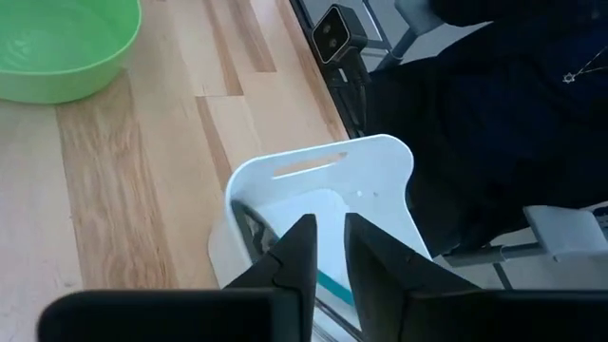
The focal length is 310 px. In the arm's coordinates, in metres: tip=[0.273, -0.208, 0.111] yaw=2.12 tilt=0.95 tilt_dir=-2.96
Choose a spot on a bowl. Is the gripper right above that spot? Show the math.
Bowl: at (66, 37)
Where the gripper would land: (238, 285)
Gap right in the picture: about -0.145 m
Gap up in the picture: about 0.154 m
Picture right, in the arm's axes = (cos(yaw), sin(yaw)) = (cos(2.12), sin(2.12)) = (-0.522, 0.853)
Picture up, in the arm's axes = (-sin(yaw), cos(yaw)) = (-0.853, -0.522)
Move = gap right * picture right + gap up * picture up = -0.145 * (-0.522, 0.853) + 0.154 * (-0.853, -0.522) = (-0.056, -0.204) m
Target = tip + move = (0.273, -0.208) + (-0.056, -0.204) = (0.217, -0.412) m
Length of the move = sqrt((-0.056)^2 + (-0.204)^2) = 0.212 m
Lined up (within 0.02 m)? 0.212 >= 0.02, so no
